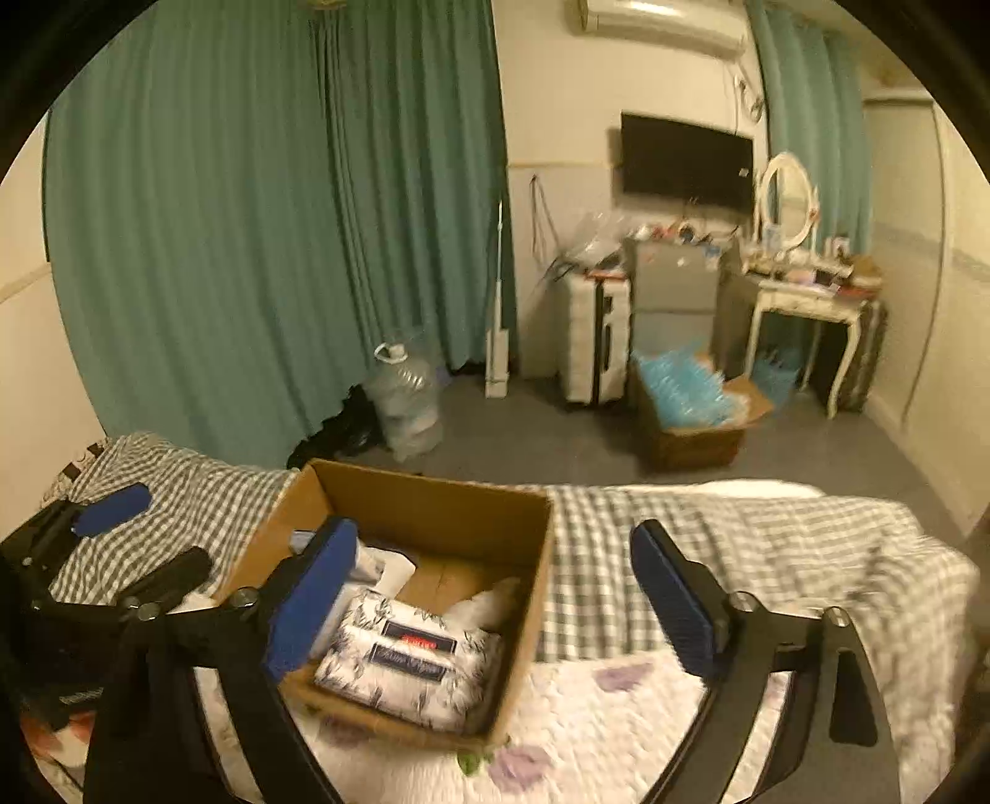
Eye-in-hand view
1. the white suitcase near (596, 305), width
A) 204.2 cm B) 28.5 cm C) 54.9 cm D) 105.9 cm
B
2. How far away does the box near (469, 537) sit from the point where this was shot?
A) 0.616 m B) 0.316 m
B
